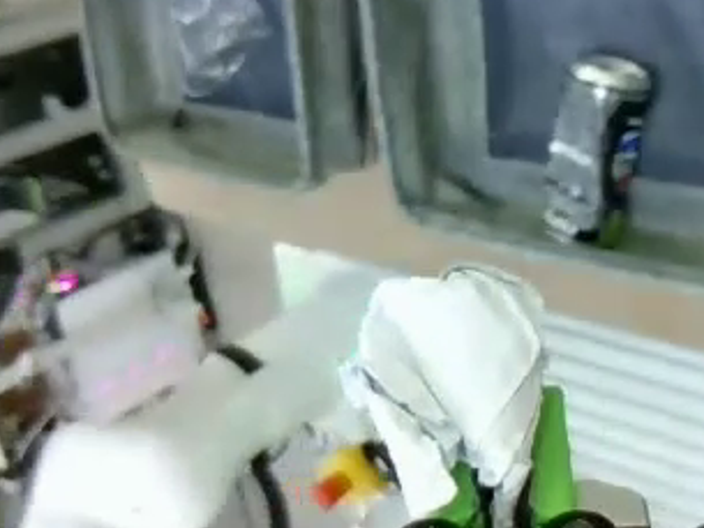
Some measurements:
From where the picture was taken, point (594, 508) is about 115mm away.
Of the two, point (398, 100) and point (47, 238), the farther is point (47, 238).
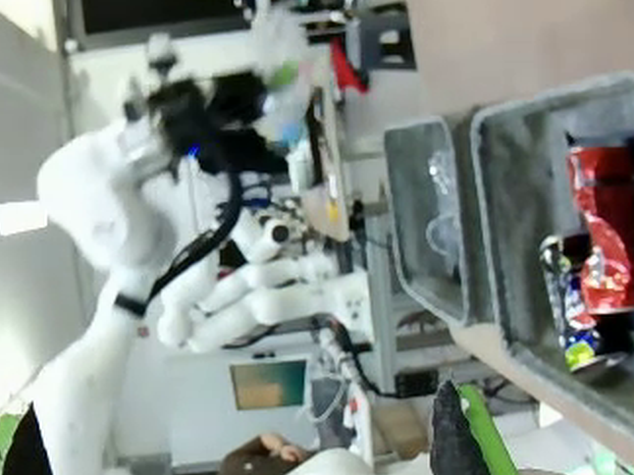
From where the picture was taken, point (364, 248) is about 2272mm away.
Of the two, point (379, 315) and point (12, 254), the farther is point (12, 254).
